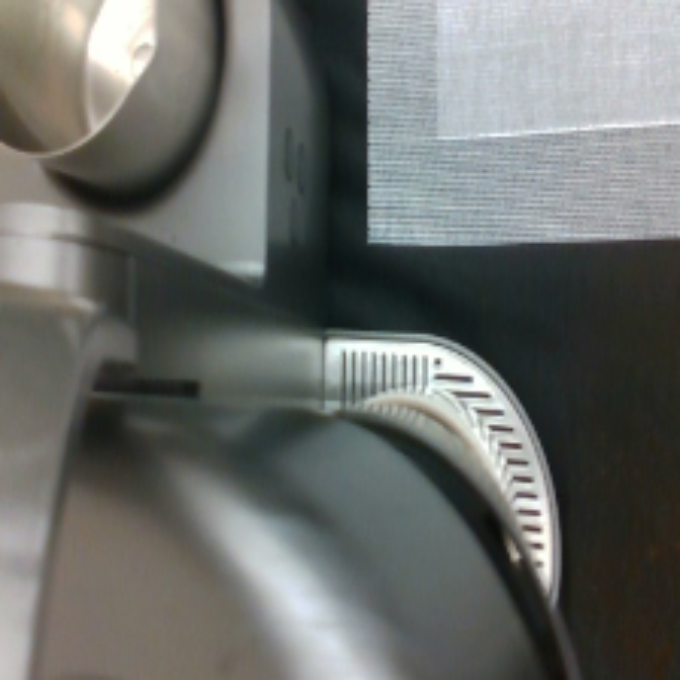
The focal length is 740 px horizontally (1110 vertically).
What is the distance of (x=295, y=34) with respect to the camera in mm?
362

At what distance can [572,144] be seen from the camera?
1.379 feet

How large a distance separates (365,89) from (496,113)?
0.252ft

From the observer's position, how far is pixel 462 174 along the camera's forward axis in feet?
1.412

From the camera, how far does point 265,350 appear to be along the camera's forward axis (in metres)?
0.314

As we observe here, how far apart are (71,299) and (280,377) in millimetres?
159

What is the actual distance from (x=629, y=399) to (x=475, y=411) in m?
0.086

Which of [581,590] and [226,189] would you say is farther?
[581,590]

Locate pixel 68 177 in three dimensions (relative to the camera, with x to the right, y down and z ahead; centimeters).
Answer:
(-12.2, -4.7, 32.5)

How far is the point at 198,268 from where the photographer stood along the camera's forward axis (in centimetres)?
24.4

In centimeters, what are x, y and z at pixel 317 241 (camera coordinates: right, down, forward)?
(-1.8, -3.6, 40.6)

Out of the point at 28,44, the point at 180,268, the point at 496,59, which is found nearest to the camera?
the point at 180,268

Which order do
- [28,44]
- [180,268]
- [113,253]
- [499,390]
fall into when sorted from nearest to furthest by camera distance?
[113,253] < [180,268] < [28,44] < [499,390]

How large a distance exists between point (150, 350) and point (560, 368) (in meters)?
0.268

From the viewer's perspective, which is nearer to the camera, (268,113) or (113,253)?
(113,253)

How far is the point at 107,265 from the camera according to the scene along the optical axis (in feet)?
0.634

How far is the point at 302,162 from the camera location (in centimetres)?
37.0

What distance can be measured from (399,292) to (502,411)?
0.077 m

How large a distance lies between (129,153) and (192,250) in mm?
37

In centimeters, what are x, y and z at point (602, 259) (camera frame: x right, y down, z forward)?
(13.9, -3.0, 41.4)

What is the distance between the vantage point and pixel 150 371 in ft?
0.694

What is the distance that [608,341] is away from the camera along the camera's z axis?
0.412 m

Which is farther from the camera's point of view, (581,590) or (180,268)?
(581,590)
